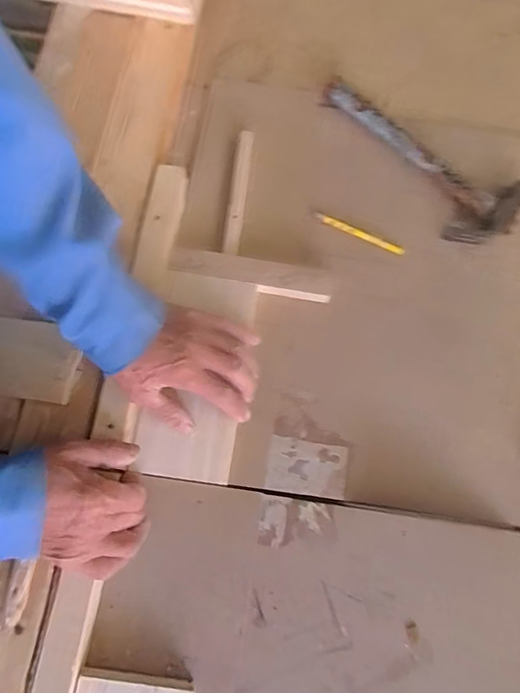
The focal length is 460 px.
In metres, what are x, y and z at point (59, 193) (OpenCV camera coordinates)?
(-0.145, -0.110, 0.341)

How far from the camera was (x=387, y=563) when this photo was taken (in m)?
0.450

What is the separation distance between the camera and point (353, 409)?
0.500 m

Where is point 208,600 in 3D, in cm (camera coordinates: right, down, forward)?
(-4.9, 24.5, 43.9)

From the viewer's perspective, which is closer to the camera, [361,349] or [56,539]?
[56,539]

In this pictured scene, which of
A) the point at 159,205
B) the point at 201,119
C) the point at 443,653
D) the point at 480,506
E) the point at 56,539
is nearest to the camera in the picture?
the point at 56,539

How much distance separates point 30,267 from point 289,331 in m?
0.266

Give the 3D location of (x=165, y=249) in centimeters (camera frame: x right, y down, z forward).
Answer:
(-10.4, -10.7, 51.5)

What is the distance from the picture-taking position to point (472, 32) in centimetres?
63.0

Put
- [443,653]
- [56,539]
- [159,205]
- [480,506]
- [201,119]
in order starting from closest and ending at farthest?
[56,539], [443,653], [480,506], [159,205], [201,119]

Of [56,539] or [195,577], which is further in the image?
[195,577]

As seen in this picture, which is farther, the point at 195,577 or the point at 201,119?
the point at 201,119

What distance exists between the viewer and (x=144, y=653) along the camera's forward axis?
42.2 centimetres

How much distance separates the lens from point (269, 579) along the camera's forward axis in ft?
1.461

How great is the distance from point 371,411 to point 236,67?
0.484 meters

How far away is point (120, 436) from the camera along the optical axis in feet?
1.449

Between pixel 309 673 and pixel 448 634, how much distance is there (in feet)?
0.453

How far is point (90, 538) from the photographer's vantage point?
0.387 metres

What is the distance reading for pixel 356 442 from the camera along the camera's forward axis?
48.8cm

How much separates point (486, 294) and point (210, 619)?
456 mm

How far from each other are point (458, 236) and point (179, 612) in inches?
20.00

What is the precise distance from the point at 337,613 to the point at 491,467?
0.713 ft

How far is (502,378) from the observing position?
1.654 feet
